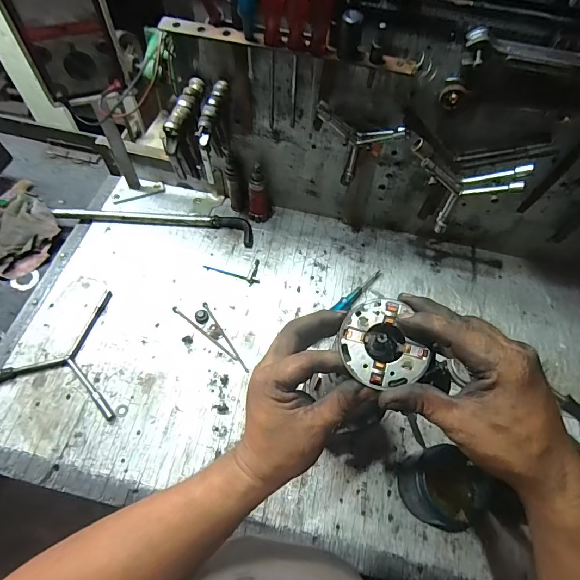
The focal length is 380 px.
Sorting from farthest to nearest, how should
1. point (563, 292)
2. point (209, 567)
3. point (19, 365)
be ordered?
point (563, 292), point (19, 365), point (209, 567)

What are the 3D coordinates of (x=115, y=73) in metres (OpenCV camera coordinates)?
(-0.265, -0.327, 0.577)

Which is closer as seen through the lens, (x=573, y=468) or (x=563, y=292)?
(x=573, y=468)

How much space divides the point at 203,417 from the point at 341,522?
0.248 metres

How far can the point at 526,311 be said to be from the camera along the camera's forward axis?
0.693m

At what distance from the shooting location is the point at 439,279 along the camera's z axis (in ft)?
2.369

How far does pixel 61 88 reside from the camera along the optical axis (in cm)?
55.5

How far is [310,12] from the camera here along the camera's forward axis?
0.436m

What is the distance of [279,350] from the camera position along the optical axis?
1.121 feet

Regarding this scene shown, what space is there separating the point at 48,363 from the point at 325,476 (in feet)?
1.555

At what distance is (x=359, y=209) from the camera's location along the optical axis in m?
0.731

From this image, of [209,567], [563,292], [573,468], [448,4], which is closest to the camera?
[573,468]

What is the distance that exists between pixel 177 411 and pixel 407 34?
60.5 centimetres

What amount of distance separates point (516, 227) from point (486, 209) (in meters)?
0.065

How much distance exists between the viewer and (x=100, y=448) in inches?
22.12

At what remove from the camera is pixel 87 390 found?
599mm

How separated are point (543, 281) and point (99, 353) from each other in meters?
0.820

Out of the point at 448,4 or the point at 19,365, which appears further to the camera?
the point at 19,365

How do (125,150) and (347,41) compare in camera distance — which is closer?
(347,41)

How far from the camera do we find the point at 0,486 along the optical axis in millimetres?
1309

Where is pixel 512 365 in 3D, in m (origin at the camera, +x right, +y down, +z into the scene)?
(0.151, 0.051, 0.258)

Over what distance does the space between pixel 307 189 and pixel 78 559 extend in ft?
2.049

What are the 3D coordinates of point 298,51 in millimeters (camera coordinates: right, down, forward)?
(11, -302, 483)
